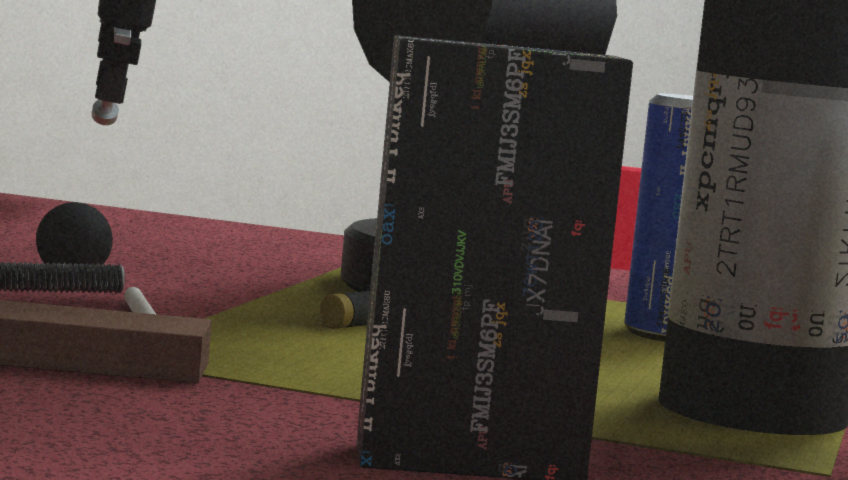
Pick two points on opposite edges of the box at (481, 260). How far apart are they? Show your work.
Real size ≈ 8.9 cm
Endpoints: (374, 251), (609, 272)
Apparent size = √((609 − 374)² + (272 − 251)²) = 236 px
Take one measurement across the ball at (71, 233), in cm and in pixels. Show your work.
Real size ≈ 4.1 cm
Endpoints: (36, 233), (111, 233)
Apparent size = 111 − 36 = 75 px
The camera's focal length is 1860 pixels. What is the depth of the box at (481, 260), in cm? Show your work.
Distance = focal length × real size ÷ apparent size = 1860 × 8.9 ÷ 236 = 70.1 cm
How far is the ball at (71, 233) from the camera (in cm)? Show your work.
Distance = focal length × real size ÷ apparent size = 1860 × 4.1 ÷ 75 = 101.7 cm
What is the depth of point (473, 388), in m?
0.704
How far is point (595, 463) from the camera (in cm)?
74.7
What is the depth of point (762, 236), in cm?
81.5
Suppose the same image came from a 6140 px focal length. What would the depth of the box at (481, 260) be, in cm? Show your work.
Distance = focal length × real size ÷ apparent size = 6140 × 8.9 ÷ 236 = 231.6 cm
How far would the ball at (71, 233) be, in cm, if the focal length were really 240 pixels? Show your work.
Distance = focal length × real size ÷ apparent size = 240 × 4.1 ÷ 75 = 13.1 cm
